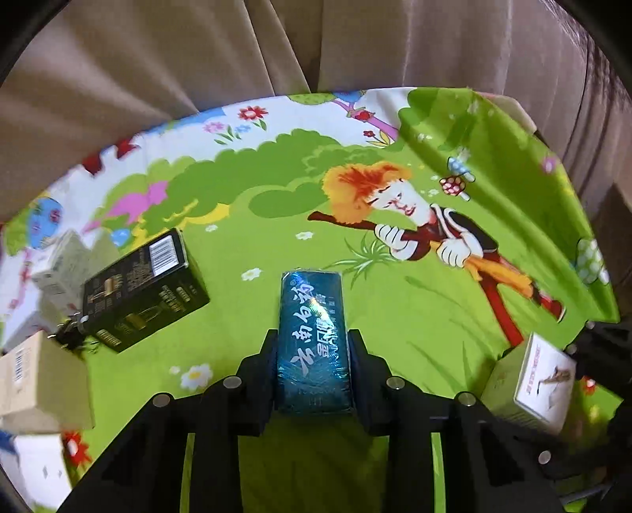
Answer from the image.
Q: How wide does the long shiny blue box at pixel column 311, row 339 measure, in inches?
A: Roughly 1.2 in.
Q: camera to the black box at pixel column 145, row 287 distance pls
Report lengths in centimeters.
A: Roughly 10.8 cm.
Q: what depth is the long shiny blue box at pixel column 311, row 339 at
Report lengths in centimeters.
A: Roughly 10.0 cm.
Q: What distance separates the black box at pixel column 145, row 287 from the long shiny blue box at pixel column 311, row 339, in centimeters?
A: Roughly 9.0 cm.
